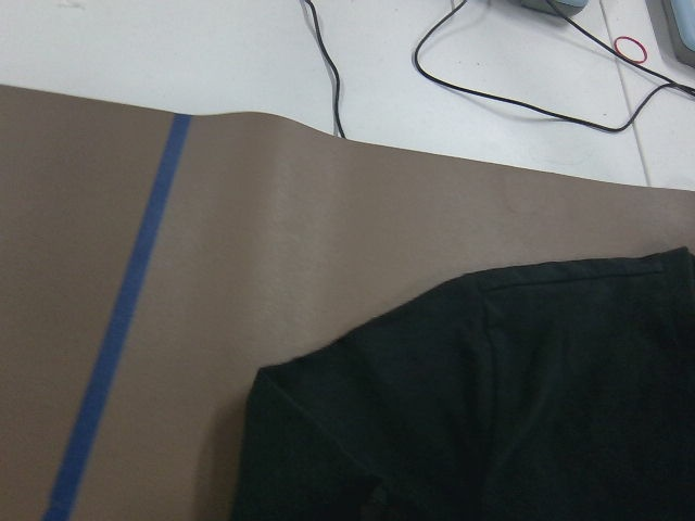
the spot at pixel (66, 382) depth estimate (cm) = 22.3
the spot at pixel (182, 330) → the spot at pixel (273, 132) length (cm) = 12.8
the spot at pixel (465, 431) distance from viewpoint (cm) = 23.9
the spot at pixel (273, 132) depth estimate (cm) = 29.8
farther one between the spot at pixel (146, 446) and the spot at pixel (236, 119) = spot at pixel (236, 119)
distance from camera to the spot at pixel (655, 319) (cm) = 28.3
range to the spot at pixel (182, 330) (cm) = 24.2
the spot at pixel (465, 431) → the spot at pixel (655, 319) length (cm) = 13.4
